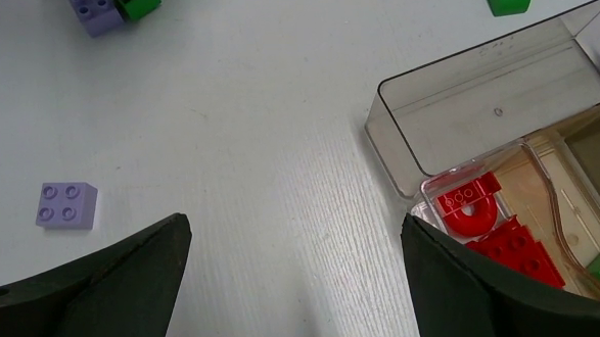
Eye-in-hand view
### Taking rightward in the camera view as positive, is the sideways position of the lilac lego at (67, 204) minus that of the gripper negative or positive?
Negative

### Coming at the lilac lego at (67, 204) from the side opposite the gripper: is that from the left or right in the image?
Left

